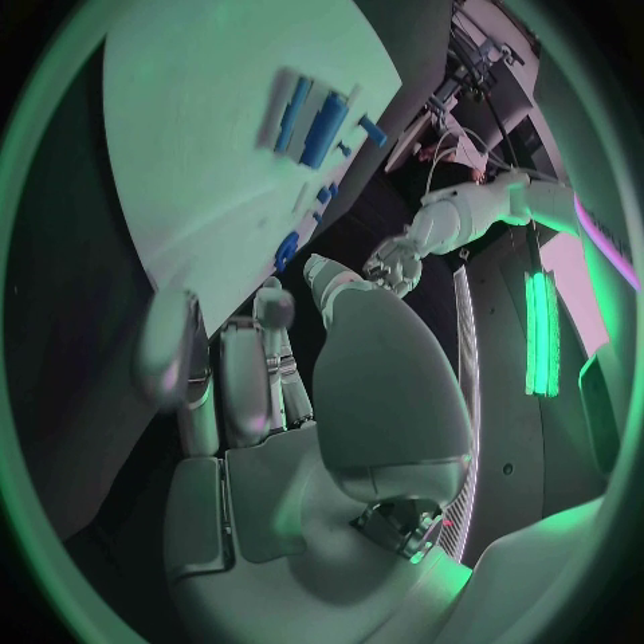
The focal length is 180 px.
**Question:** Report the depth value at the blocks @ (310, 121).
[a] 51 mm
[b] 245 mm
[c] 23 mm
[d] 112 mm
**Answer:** d

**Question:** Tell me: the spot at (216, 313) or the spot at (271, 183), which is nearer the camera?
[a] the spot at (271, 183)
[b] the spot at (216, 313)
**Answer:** a

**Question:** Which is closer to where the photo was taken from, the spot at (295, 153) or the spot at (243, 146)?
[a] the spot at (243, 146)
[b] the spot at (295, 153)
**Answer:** a

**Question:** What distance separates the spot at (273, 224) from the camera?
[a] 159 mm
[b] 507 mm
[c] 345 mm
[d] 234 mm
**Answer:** d

